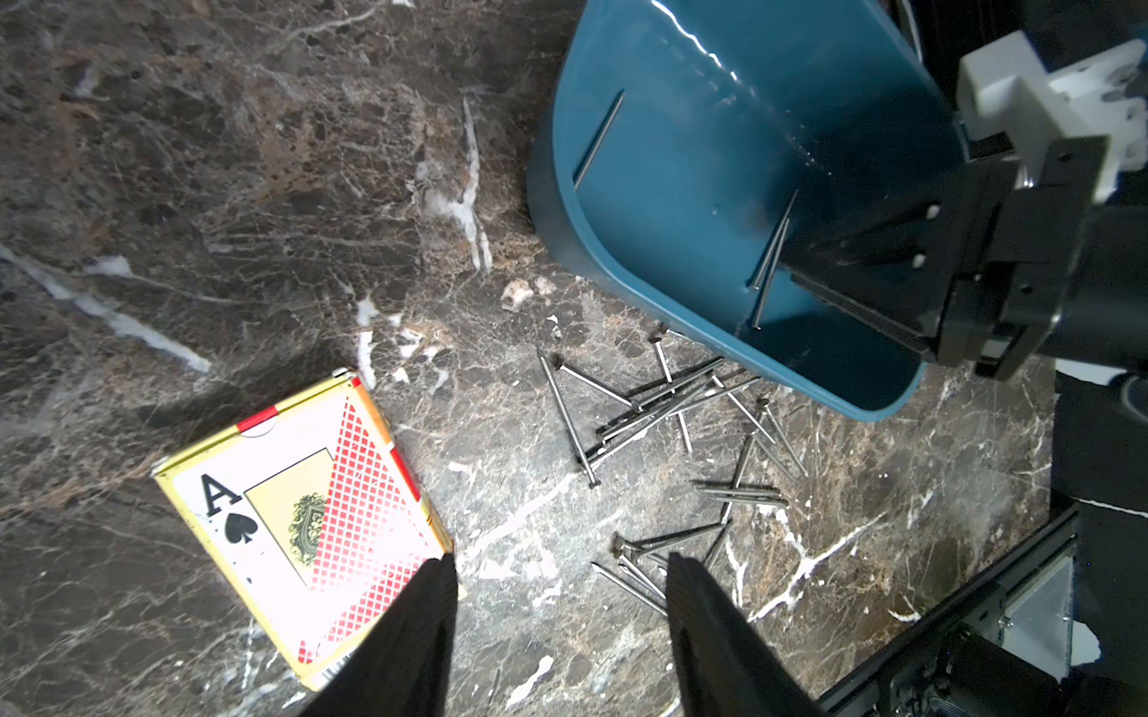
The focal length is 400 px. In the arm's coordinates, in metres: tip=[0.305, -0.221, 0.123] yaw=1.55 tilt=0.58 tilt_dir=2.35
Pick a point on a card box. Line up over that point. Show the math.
Card box: pixel (298, 515)
Going straight down, the gripper lands at: (470, 448)
Error right in the picture ≈ -0.067 m
Error up in the picture ≈ -0.010 m
Picture right, in the arm's axes = (cos(yaw), sin(yaw)) = (cos(1.55), sin(1.55)) = (0.021, 1.000)
Picture up, in the arm's axes = (-sin(yaw), cos(yaw)) = (-1.000, 0.021)
Move = error right · picture right + error up · picture up = -0.067 · (0.021, 1.000) + (-0.010) · (-1.000, 0.021) = (0.009, -0.067) m
New position = tip + move = (0.305, -0.221) + (0.009, -0.067) = (0.314, -0.288) m
Length of the move = √(0.009² + (-0.067)²) = 0.068 m
Already lined up (within 0.02 m)? 0.068 ≥ 0.02, so no
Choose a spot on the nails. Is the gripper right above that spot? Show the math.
Nails: pixel (684, 407)
Going straight down, the gripper lands at: (470, 448)
Error right in the picture ≈ 0.125 m
Error up in the picture ≈ 0.009 m
Picture right, in the arm's axes = (cos(yaw), sin(yaw)) = (cos(1.55), sin(1.55)) = (0.021, 1.000)
Picture up, in the arm's axes = (-sin(yaw), cos(yaw)) = (-1.000, 0.021)
Move = error right · picture right + error up · picture up = 0.125 · (0.021, 1.000) + 0.009 · (-1.000, 0.021) = (-0.006, 0.125) m
New position = tip + move = (0.305, -0.221) + (-0.006, 0.125) = (0.299, -0.096) m
Length of the move = √((-0.006)² + 0.125²) = 0.125 m
Lined up (within 0.02 m)? 0.125 ≥ 0.02, so no
